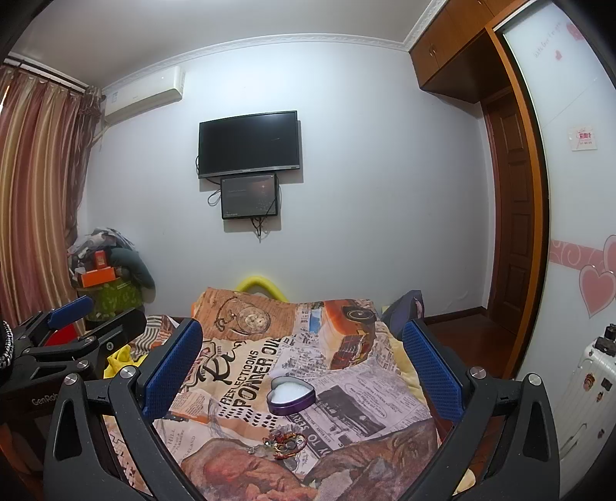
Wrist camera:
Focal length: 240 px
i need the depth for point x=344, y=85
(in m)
approximately 1.481 m
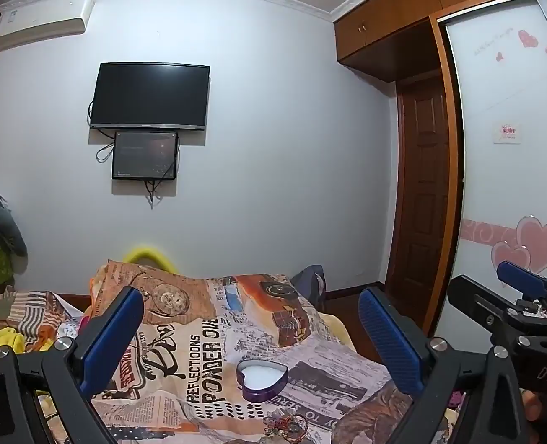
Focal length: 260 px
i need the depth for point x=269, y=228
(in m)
approximately 1.793 m
